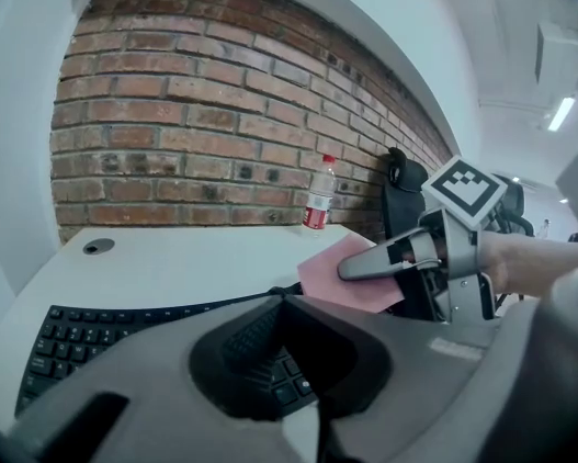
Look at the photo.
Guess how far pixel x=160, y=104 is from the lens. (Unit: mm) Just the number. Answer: 236
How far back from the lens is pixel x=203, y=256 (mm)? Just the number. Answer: 289
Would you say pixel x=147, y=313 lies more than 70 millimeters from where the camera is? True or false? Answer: true
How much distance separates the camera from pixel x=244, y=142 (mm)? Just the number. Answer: 361
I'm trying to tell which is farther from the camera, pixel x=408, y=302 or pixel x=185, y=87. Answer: pixel x=185, y=87
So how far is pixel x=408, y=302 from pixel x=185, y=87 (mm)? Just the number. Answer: 537
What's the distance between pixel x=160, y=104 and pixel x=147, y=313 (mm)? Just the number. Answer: 392
